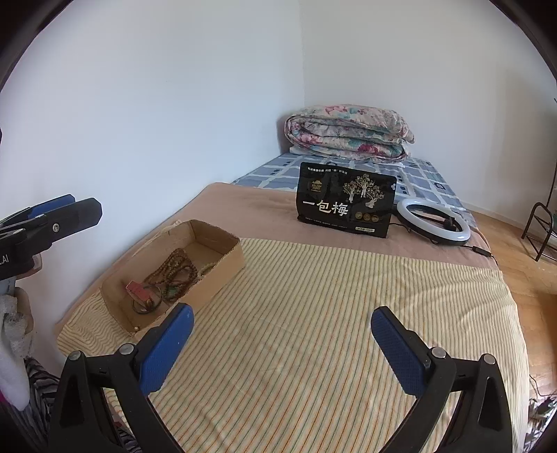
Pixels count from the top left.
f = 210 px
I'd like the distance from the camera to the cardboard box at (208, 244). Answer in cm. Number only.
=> 46.0
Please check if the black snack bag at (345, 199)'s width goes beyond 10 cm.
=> yes
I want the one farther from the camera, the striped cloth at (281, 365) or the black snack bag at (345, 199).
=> black snack bag
